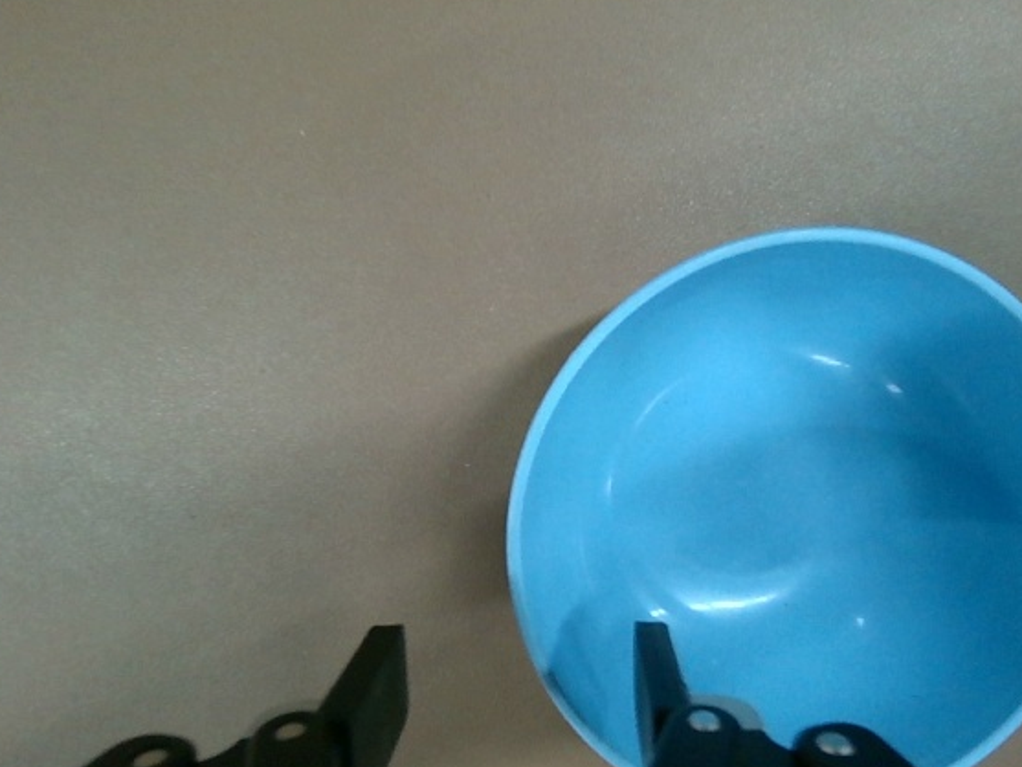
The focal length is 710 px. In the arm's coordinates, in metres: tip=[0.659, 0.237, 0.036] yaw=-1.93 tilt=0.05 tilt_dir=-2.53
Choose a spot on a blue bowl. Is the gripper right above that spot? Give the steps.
Blue bowl: pixel (819, 455)
Going straight down, the gripper lands at: (524, 586)
Error right in the image ≈ 0.083 m
Error up in the image ≈ 0.039 m
Image right, in the arm's axes = (cos(yaw), sin(yaw)) = (cos(-1.93), sin(-1.93)) = (-0.352, -0.936)
Image up, in the arm's axes = (-sin(yaw), cos(yaw)) = (0.936, -0.352)
Move = error right · image right + error up · image up = 0.083 · (-0.352, -0.936) + 0.039 · (0.936, -0.352) = (0.007, -0.091) m
Goal = tip + move = (0.659, 0.237) + (0.007, -0.091) = (0.666, 0.146) m
Length of the move = √(0.007² + (-0.091)²) = 0.091 m
Lined up (within 0.02 m)? 0.091 ≥ 0.02, so no
